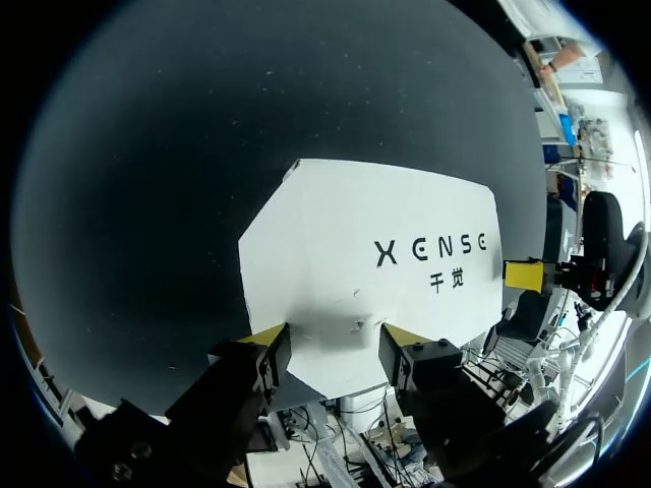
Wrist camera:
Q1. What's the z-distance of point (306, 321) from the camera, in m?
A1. 0.120 m

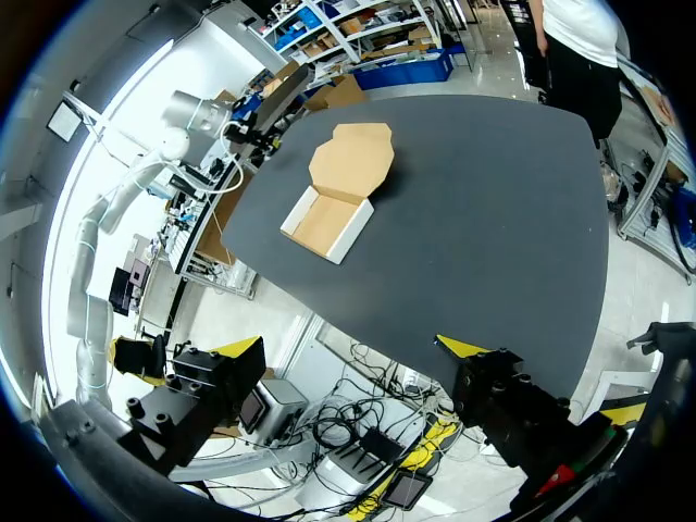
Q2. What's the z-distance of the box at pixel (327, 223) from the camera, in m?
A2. 0.541 m

